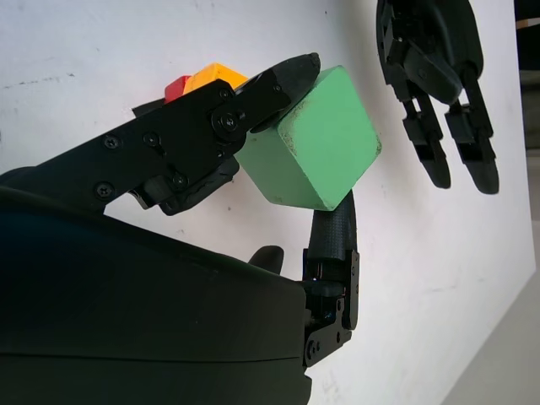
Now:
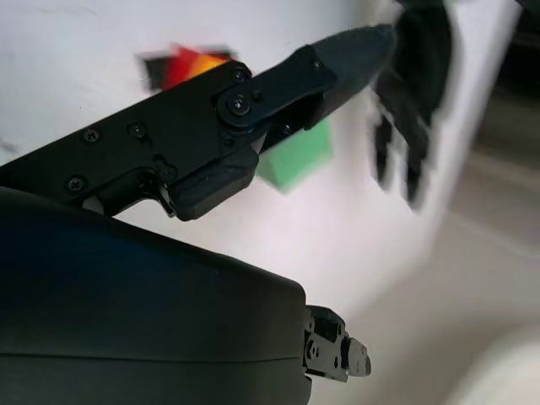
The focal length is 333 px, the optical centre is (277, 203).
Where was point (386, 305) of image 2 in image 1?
[515, 337]
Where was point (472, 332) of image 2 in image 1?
out of view
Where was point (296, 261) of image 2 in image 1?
[377, 301]
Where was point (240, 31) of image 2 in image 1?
[227, 57]
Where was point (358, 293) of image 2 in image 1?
[470, 329]
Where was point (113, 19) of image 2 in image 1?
[96, 74]
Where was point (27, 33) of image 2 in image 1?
[16, 105]
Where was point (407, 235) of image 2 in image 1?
[503, 244]
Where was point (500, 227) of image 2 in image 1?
out of view
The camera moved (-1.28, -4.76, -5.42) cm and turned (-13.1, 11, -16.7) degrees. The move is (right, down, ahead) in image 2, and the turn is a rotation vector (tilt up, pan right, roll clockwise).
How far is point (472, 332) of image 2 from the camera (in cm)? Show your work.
In image 1: out of view, so can't triangulate
Depth by eye ≈ 78.7 cm
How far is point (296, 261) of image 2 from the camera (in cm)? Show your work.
In image 1: (377, 301)
Lens distortion: small
Corrected for the turn = (377, 301) rotated by (13.1, -11, 16.7) degrees = (289, 235)
Disparity in y = 235 - 261 = -26 px
Pixels from centre = 235 - 203 = 32 px
Depth = (focal length * move down - pixels from centre * move ahead) / disparity = (333 * (-4.76) - 32 * (-5.42)) / (-26) = (-1585.08 - (-173.44)) / (-26) = -1411.64 / (-26) = 54.3 cm
